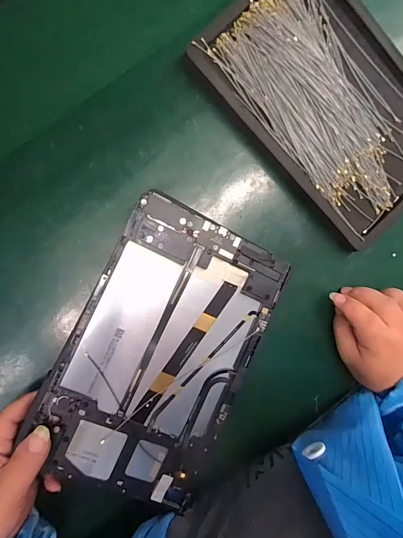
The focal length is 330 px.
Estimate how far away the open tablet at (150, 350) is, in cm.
28.9
